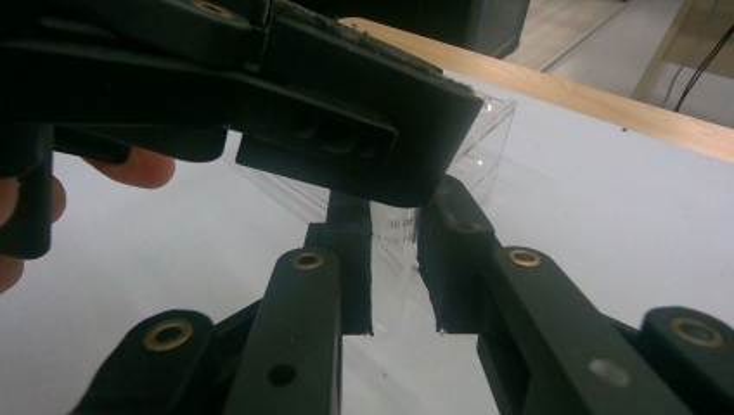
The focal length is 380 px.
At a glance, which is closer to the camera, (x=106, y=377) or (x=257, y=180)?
(x=106, y=377)

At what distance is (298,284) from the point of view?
0.068 m

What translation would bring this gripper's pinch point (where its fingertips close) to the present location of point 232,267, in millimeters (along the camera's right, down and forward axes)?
(-86, 28, 104)

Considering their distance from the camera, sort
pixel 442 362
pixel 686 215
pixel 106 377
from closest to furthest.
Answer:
pixel 106 377, pixel 442 362, pixel 686 215

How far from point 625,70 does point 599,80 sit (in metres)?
0.209

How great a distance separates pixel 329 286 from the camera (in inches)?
2.65

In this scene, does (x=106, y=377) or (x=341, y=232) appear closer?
(x=106, y=377)

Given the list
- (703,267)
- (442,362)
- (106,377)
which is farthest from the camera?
(703,267)

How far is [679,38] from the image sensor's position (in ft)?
3.721

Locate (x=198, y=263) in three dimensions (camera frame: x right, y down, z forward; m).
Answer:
(-0.098, 0.033, 0.218)

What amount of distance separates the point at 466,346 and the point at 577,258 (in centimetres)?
9.1

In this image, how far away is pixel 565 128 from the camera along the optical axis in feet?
1.019

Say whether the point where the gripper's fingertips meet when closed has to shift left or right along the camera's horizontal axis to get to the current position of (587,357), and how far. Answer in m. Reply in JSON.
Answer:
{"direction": "right", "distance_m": 0.021}

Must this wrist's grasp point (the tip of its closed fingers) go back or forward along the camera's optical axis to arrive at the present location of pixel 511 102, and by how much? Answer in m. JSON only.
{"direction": "forward", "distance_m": 0.088}

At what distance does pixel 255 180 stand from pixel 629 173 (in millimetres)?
270

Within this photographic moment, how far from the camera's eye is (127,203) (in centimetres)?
25.3

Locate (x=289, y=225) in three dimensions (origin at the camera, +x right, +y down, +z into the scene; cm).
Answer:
(-4.9, 1.2, 23.9)

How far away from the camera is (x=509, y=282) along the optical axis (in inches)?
2.67

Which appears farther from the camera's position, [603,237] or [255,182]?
[255,182]

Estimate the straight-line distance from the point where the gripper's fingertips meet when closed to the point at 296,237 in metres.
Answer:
0.130

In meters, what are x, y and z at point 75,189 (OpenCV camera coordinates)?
(-0.205, -0.013, 0.262)

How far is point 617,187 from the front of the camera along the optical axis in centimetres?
26.1

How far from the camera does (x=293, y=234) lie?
0.767 ft

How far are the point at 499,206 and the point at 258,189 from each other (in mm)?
164

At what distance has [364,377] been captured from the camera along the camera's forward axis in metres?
0.172

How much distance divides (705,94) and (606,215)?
2064 millimetres

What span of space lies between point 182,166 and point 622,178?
32.1 centimetres
